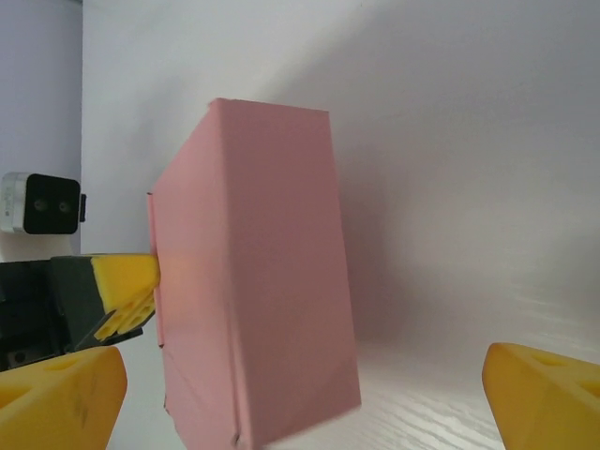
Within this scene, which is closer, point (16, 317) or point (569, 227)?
point (569, 227)

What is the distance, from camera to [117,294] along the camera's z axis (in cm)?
17.2

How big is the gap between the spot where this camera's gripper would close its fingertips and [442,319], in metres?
0.064

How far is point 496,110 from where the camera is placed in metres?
0.120

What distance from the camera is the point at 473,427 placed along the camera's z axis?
12.5 cm

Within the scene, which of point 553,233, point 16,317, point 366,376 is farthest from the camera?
point 16,317

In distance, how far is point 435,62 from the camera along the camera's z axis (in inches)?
5.38

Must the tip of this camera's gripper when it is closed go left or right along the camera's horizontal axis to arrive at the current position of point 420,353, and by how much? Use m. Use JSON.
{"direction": "right", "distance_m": 0.044}

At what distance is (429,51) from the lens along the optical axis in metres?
0.138

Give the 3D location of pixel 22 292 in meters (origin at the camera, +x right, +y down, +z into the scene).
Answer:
(-0.156, 0.038, 0.203)

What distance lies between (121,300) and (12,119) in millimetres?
564

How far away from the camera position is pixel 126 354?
41.0cm

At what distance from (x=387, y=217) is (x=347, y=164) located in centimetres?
3.3

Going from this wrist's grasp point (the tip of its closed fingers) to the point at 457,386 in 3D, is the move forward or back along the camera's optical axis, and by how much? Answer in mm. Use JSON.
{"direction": "forward", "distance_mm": 35}

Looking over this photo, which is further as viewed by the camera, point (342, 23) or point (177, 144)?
point (177, 144)

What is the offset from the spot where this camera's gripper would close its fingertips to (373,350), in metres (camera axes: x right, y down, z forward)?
(0.030, 0.018, 0.063)

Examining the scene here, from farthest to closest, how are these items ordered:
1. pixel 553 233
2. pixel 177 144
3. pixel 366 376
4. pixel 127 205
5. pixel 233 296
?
pixel 127 205 → pixel 177 144 → pixel 366 376 → pixel 553 233 → pixel 233 296

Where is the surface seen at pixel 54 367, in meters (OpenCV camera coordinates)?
(-0.054, 0.031, 0.079)

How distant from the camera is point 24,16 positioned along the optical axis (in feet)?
1.858

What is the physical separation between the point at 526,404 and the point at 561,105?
0.276 feet

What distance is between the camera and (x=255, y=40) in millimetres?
225

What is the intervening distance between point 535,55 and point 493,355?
9.1 centimetres

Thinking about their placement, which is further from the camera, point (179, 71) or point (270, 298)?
point (179, 71)

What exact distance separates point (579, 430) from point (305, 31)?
194 millimetres

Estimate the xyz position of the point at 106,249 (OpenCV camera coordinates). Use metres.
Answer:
(-0.254, 0.033, 0.472)

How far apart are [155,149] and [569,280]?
0.339m

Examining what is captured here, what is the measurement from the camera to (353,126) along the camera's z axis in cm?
16.6
